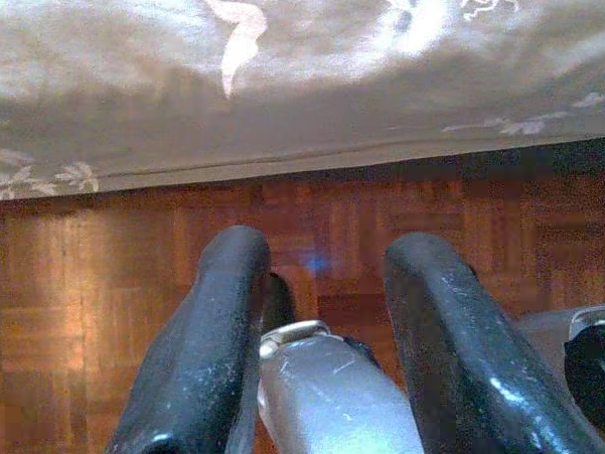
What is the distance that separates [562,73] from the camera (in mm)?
280

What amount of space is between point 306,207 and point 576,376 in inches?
16.55

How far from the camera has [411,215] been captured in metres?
0.674

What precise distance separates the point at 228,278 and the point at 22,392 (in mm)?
763

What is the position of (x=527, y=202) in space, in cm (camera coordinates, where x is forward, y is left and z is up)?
(69.1, -38.7, 4.1)

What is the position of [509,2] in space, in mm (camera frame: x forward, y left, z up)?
(247, -127, 138)

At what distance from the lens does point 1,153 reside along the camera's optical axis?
12.26 inches

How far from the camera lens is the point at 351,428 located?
157mm

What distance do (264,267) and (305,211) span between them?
0.570 meters

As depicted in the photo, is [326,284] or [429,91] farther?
[326,284]

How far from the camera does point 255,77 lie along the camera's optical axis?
257 millimetres

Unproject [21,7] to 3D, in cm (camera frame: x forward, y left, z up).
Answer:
(23.1, 16.2, 12.7)

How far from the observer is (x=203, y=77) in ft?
0.837

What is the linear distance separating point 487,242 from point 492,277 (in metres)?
0.062

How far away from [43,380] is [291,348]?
0.571 meters

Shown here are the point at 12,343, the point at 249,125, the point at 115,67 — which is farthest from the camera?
the point at 12,343

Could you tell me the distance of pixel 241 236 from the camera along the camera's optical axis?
9.3 centimetres

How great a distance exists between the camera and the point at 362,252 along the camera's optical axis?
2.203ft

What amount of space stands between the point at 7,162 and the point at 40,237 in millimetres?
355

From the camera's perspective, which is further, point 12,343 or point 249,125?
point 12,343

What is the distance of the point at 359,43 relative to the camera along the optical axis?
0.252m

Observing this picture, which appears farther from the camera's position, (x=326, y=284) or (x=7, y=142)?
(x=326, y=284)

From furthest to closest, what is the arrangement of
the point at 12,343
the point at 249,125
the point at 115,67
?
1. the point at 12,343
2. the point at 249,125
3. the point at 115,67
